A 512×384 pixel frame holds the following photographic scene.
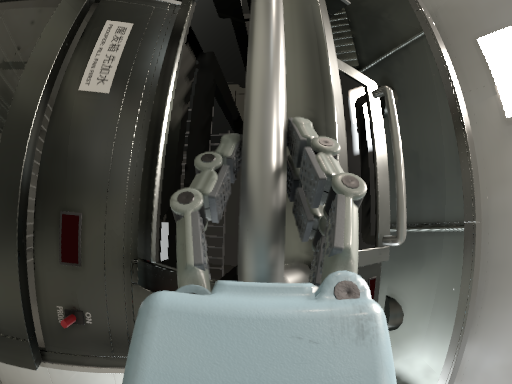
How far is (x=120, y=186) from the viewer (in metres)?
0.317

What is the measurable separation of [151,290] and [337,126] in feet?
0.911

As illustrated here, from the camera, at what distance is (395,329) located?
3.341 ft

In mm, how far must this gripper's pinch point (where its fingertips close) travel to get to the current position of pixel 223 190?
42

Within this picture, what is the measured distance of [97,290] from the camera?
0.922ft

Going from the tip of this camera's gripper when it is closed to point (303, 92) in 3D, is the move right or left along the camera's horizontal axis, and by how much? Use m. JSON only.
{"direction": "right", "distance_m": 0.034}

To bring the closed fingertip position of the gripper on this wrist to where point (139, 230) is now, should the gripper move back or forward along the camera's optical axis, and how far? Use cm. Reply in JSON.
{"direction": "forward", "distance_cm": 15.3}

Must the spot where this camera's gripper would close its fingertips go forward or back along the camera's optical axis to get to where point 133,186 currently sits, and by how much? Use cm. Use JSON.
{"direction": "forward", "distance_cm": 18.4}

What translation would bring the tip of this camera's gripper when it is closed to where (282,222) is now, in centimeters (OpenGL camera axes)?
(0.9, -3.8, 2.0)

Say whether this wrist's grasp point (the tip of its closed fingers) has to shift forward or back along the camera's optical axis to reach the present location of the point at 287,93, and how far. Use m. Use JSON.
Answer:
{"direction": "forward", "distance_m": 0.048}

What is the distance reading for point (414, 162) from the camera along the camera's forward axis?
3.492 ft

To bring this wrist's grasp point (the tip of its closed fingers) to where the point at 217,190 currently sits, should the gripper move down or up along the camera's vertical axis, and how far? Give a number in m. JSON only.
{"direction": "down", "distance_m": 0.022}

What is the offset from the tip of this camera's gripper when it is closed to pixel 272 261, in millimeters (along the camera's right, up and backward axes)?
(3, -57, 27)

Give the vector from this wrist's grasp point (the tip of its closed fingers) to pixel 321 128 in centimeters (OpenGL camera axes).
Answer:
(4.4, 2.5, -2.7)

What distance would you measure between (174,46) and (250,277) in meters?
0.368

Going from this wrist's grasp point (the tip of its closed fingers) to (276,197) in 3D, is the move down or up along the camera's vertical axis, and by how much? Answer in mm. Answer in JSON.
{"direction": "down", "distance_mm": 25}

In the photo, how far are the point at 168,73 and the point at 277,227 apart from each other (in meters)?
0.309

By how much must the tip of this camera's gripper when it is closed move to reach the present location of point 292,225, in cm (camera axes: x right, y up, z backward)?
(2.2, -4.7, -3.1)

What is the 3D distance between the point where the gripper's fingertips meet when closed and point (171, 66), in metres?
0.271

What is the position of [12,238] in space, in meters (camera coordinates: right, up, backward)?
(-0.323, -0.062, -0.199)
